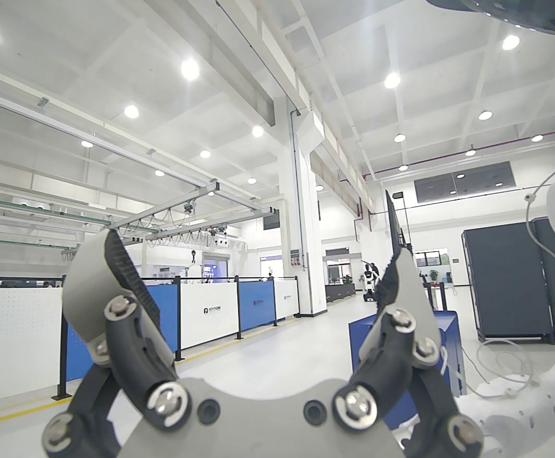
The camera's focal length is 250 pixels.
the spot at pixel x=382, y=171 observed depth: 30 ft
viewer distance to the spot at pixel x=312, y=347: 12 ft
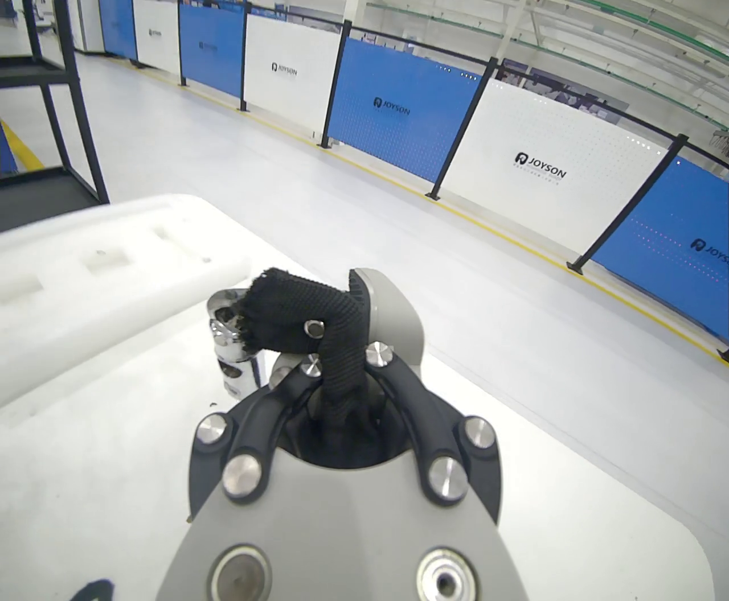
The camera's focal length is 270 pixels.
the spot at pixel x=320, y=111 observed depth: 10 ft
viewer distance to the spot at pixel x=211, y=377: 1 ft
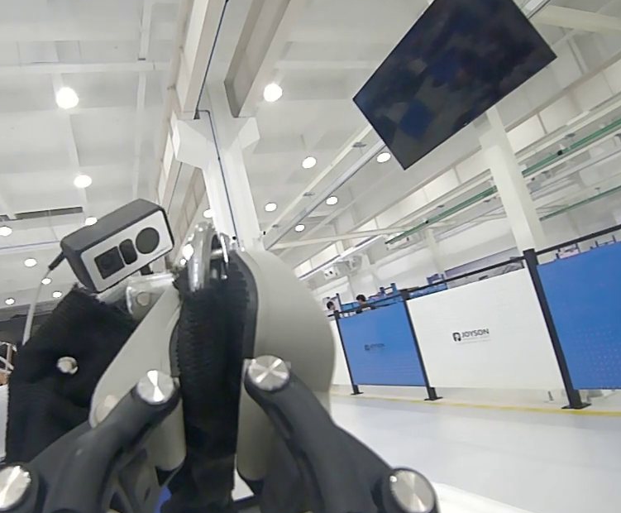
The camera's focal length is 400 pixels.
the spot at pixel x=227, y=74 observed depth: 13 ft
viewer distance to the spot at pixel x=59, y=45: 10 ft
